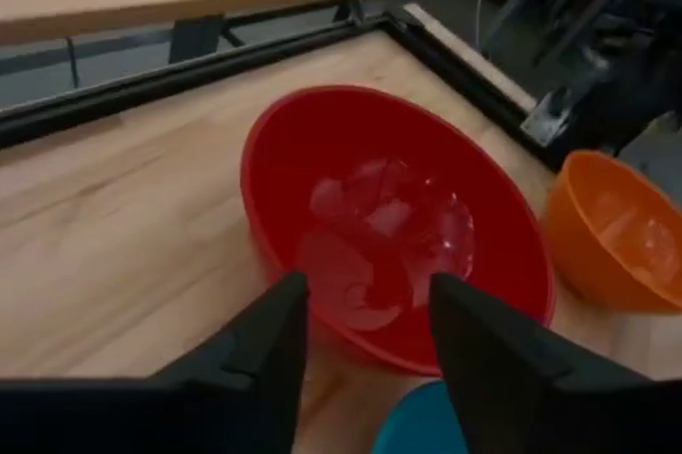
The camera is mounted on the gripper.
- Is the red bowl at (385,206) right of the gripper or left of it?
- To center on the red bowl at (385,206), the arm must translate right.
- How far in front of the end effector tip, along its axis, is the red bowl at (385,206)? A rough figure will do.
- The red bowl at (385,206) lies ahead of the gripper tips, along the gripper axis, by 0.30 metres.
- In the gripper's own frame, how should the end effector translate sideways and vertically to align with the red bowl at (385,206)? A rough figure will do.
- The alignment correction needed for the red bowl at (385,206) in the gripper's own frame is 0.04 metres right and 0.08 metres down.
